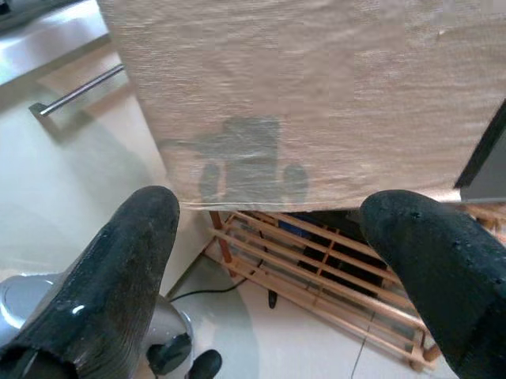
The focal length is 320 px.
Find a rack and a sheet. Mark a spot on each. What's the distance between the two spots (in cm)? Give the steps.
Rack: pixel (333, 275), depth ~ 78.0 cm
Sheet: pixel (316, 79), depth ~ 24.7 cm
Offset across the image ~ 33.6 cm
Depth offset = 78.0 - 24.7 = 53.3 cm
Straight-line distance = sqrt(offset across the image**2 + depth offset**2) = sqrt(33.6**2 + 53.3**2) = 63.0 cm
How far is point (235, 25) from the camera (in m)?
0.230
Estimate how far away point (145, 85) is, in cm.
27.9
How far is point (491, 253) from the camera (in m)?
0.061
